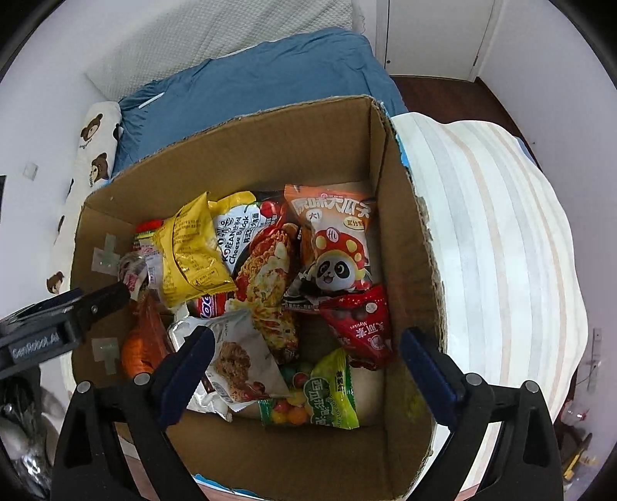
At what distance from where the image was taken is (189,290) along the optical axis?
0.654 feet

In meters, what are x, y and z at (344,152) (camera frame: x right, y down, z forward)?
(0.034, -0.096, 0.192)

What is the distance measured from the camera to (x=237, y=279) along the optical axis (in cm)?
20.9

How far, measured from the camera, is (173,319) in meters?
0.228

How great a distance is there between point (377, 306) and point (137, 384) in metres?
0.173

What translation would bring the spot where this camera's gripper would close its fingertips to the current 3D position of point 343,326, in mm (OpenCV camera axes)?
(28, 13, 48)

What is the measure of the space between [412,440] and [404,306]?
9.6 cm

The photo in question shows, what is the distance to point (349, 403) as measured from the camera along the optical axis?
0.600 feet

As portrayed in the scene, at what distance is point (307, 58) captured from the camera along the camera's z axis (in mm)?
962

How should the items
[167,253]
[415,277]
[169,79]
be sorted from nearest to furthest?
[415,277] < [167,253] < [169,79]

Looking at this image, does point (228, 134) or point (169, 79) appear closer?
point (228, 134)

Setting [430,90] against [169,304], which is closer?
[169,304]

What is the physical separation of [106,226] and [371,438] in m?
0.412

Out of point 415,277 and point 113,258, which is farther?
point 113,258

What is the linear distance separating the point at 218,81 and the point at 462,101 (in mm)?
1643

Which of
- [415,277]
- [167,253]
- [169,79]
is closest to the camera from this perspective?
[415,277]

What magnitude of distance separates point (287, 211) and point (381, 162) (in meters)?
0.097

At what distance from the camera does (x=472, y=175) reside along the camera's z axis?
0.200m

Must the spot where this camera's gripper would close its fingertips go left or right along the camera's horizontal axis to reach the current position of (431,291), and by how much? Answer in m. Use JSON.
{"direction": "right", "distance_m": 0.063}

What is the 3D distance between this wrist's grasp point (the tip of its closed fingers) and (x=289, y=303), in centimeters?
6.3

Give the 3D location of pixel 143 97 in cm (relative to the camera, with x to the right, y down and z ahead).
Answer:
(-101.2, -102.5, 95.3)

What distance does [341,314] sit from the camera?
0.182m

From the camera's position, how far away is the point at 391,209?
0.166 meters

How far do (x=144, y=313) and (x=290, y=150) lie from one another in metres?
0.227

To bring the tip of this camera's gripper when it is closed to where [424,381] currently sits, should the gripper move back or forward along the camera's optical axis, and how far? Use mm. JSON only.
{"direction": "back", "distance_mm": 46}

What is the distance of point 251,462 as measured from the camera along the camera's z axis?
144 millimetres

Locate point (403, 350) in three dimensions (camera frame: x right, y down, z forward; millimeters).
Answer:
(49, 45, 106)
